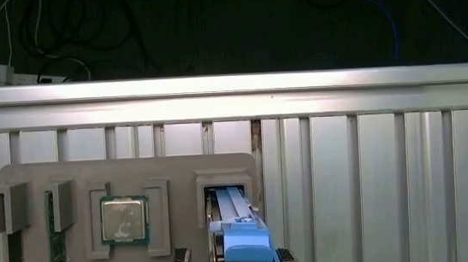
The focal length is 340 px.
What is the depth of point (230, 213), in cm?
17.3
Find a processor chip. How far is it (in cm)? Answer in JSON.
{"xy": [125, 225], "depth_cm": 25.7}
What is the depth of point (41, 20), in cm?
111.4
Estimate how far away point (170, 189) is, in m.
0.267
